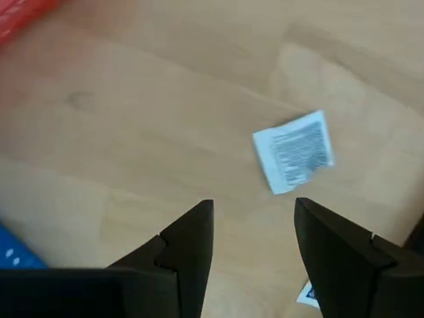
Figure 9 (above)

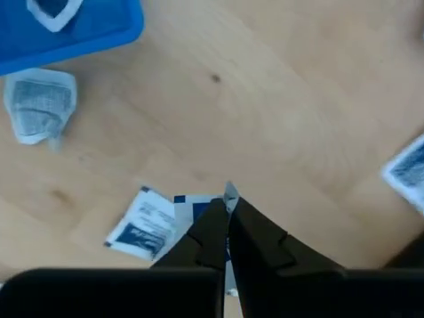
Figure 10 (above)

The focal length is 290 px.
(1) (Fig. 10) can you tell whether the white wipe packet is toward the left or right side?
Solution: Left
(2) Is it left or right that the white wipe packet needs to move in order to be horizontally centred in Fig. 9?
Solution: Left
